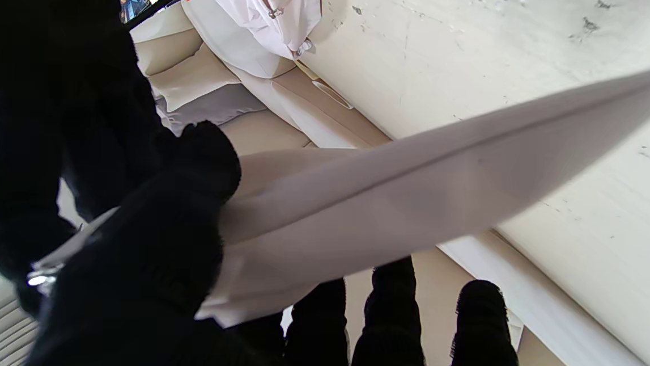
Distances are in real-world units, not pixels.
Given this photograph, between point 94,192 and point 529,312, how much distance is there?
0.46 metres

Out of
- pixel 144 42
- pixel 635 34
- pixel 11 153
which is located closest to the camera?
pixel 11 153

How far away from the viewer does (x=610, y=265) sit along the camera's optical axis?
0.960ft

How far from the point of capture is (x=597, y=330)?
1.213 feet

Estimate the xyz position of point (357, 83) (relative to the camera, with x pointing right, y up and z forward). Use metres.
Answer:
(0.057, 0.173, 0.539)

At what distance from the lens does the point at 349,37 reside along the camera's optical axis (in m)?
0.45

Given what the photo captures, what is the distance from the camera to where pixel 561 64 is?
0.668ft

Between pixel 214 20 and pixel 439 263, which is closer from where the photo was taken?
pixel 439 263

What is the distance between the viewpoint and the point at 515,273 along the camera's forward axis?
1.333 feet

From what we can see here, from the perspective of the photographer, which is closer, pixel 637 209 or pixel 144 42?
pixel 637 209

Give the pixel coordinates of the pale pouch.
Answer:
[406,198]

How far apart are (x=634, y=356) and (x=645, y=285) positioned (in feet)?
0.51

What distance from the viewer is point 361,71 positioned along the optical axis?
1.621 ft

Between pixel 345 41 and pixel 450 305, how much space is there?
40.5 cm

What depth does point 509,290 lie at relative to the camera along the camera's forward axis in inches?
15.63

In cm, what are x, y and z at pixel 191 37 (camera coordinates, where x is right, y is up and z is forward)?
(-38.1, 41.3, 87.6)

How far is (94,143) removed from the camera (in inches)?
5.20
